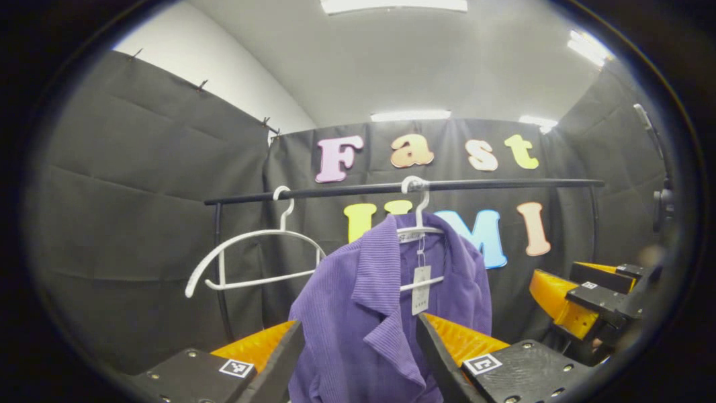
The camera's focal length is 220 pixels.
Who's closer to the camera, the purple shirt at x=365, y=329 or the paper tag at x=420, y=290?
purple shirt
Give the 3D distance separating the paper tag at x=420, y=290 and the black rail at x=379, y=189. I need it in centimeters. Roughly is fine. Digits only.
22
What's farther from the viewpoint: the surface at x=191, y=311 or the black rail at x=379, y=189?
surface at x=191, y=311
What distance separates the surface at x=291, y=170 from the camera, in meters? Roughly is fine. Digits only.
1.28
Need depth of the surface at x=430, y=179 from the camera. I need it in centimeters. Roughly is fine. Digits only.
107
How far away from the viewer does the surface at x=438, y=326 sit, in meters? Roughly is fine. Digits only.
0.12
